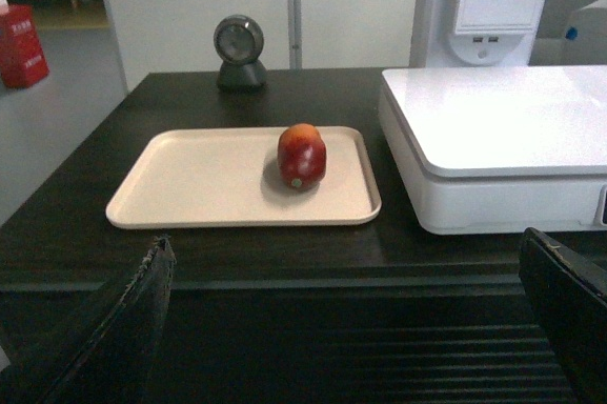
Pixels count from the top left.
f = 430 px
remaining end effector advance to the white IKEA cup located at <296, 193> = White IKEA cup not visible
dark red mango pixel = <303, 155>
black checkout in view = True
